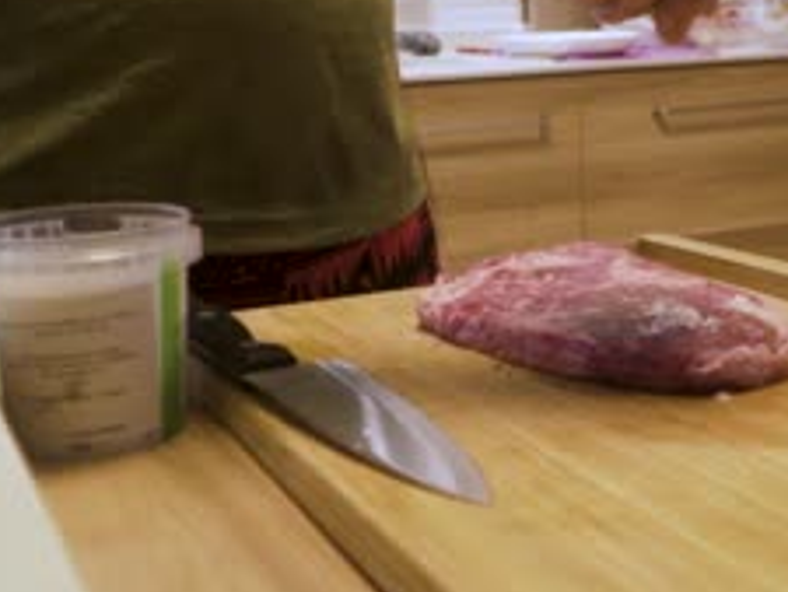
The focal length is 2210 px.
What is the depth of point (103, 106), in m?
1.35
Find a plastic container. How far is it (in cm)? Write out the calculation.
Pixel: (82, 320)
Edges: (54, 208), (110, 453)
Apparent size = √((110 − 54)² + (453 − 208)²) = 251 px
Physical size ≈ 13.1 cm
Distance = focal length × physical size / apparent size = 2210 × 13.1 / 251 = 115.3 cm
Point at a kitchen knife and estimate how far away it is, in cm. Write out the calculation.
Pixel: (337, 404)
Edges: (190, 324), (488, 492)
Apparent size = √((488 − 190)² + (492 − 324)²) = 342 px
Physical size ≈ 18.2 cm
Distance = focal length × physical size / apparent size = 2210 × 18.2 / 342 = 117.6 cm
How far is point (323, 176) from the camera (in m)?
1.39
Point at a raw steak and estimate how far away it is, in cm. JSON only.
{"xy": [614, 320], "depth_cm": 125.8}
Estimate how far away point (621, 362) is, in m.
1.23
